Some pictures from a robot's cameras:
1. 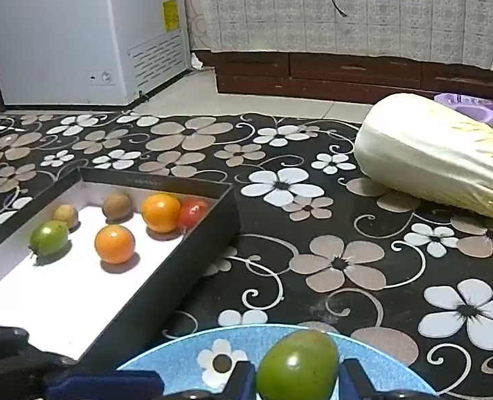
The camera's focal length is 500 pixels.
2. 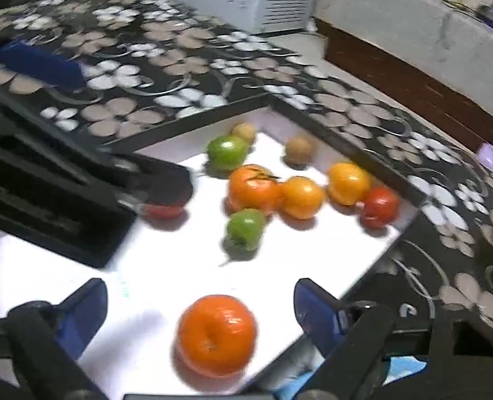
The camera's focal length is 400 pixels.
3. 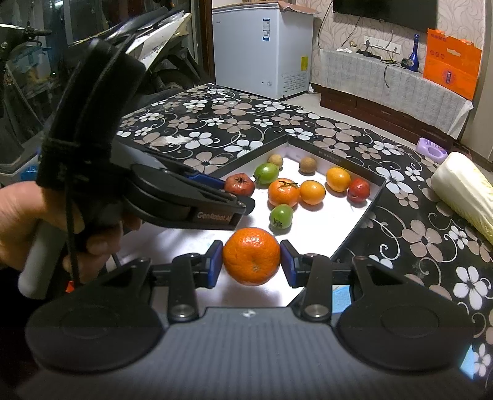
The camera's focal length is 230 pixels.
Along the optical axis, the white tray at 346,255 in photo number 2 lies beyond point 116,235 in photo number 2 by 18.8 centimetres.
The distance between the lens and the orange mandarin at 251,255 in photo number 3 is 13.1 centimetres.
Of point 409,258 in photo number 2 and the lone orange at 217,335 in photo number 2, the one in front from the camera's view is the lone orange at 217,335 in photo number 2.
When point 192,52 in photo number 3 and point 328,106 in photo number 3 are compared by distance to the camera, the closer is point 328,106 in photo number 3.
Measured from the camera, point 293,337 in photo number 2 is 22.9 centimetres away.
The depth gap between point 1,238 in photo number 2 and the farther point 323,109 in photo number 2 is 24.2 centimetres.
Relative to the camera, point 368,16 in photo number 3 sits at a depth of 133.1 centimetres.
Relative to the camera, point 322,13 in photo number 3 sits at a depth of 161.1 centimetres.
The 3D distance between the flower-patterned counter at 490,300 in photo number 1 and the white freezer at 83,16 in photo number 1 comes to 194.7 centimetres.
